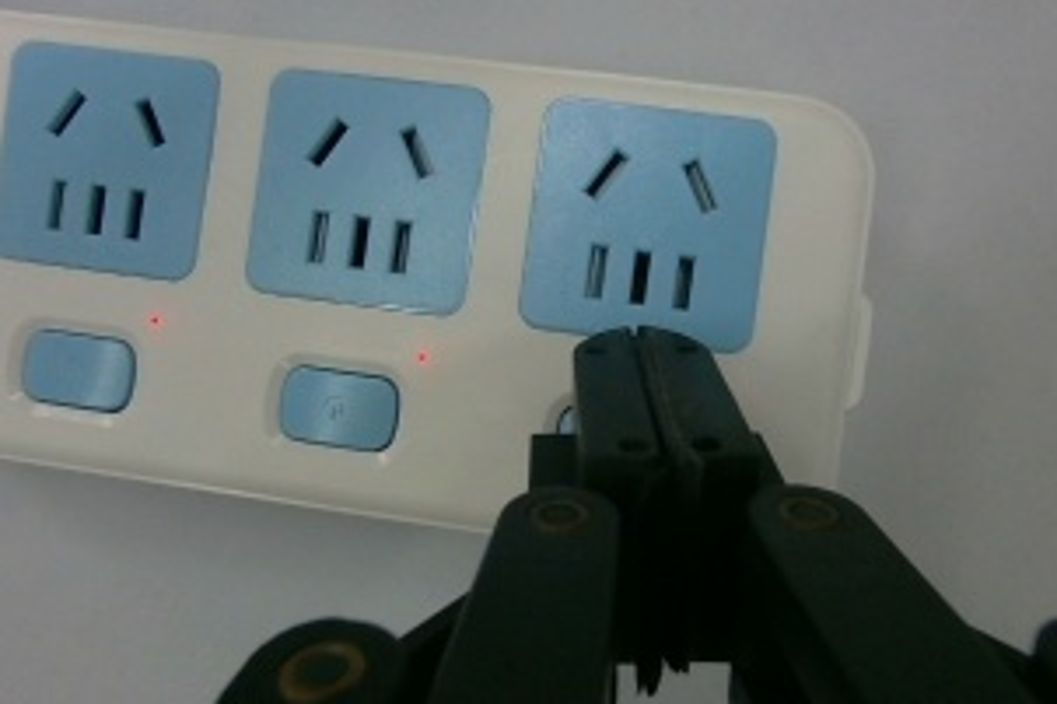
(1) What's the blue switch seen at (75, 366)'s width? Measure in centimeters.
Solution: 1.1cm.
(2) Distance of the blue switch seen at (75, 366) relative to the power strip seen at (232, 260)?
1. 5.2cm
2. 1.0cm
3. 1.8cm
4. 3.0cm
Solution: 4
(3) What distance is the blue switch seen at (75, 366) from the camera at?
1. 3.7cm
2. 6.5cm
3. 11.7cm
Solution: 3
